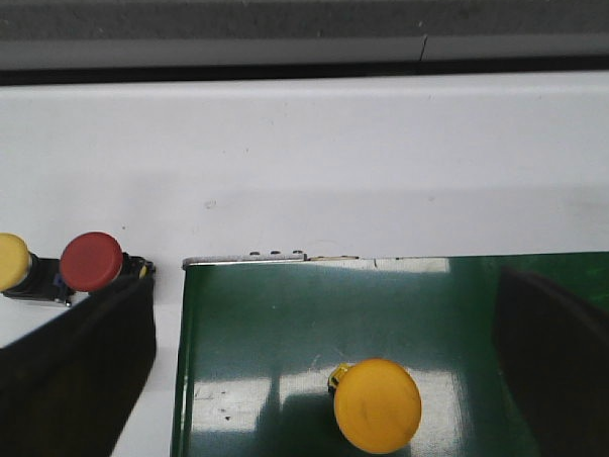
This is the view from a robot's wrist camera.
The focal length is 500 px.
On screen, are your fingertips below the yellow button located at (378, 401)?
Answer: nope
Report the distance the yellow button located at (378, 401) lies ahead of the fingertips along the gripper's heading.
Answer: about 55 millimetres
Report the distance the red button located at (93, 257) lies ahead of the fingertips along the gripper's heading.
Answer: about 179 millimetres
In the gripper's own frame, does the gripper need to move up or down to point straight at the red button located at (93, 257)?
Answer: down
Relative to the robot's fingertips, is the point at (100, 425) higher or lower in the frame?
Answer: lower
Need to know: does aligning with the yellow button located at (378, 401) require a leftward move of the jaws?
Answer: nope
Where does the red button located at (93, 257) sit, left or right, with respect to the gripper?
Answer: left
